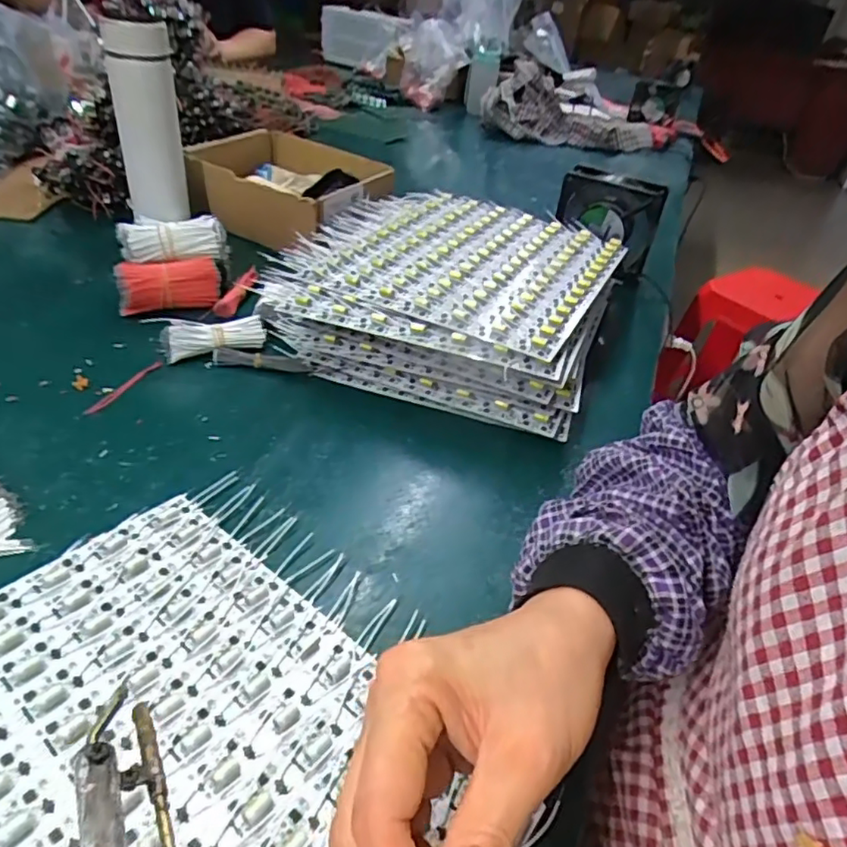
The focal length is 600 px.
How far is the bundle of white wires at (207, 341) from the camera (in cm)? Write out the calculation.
Opposite edges: (162, 346), (265, 329)
Real span: about 9.6 cm
Span in the image = sqrt((265 - 162)^2 + (346 - 329)^2) = 104 px
Depth = focal length * real span / span in the image = 600 * 9.6 / 104 = 55.4 cm
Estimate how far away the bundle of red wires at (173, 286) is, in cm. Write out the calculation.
Opposite edges: (117, 289), (220, 278)
Real span: about 10.4 cm
Span in the image = sqrt((220 - 117)^2 + (289 - 278)^2) = 104 px
Depth = focal length * real span / span in the image = 600 * 10.4 / 104 = 60.0 cm
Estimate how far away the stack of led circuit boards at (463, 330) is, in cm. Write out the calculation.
Opposite edges: (268, 258), (590, 347)
Real span: about 34.4 cm
Span in the image = sqrt((590 - 268)^2 + (347 - 258)^2) = 334 px
Depth = focal length * real span / span in the image = 600 * 34.4 / 334 = 61.8 cm
